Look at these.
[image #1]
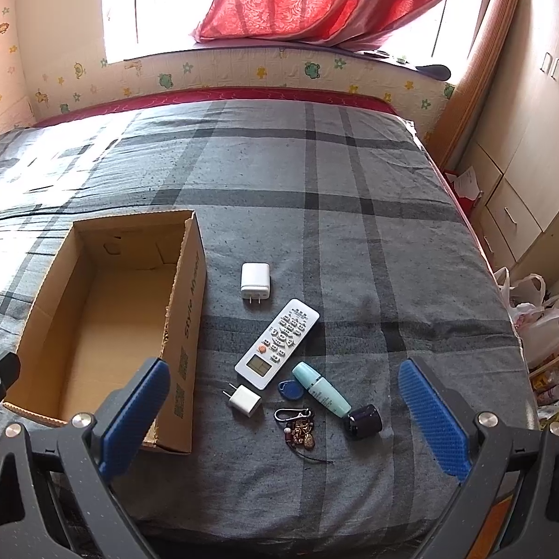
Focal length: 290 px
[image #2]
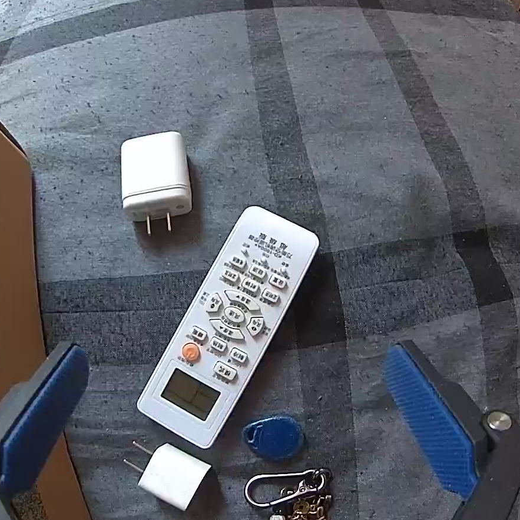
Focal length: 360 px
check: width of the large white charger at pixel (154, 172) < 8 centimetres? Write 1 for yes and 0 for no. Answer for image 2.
1

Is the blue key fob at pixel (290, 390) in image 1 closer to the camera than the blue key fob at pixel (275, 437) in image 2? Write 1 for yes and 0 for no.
0

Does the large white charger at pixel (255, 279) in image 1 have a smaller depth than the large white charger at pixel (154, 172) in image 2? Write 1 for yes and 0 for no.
0

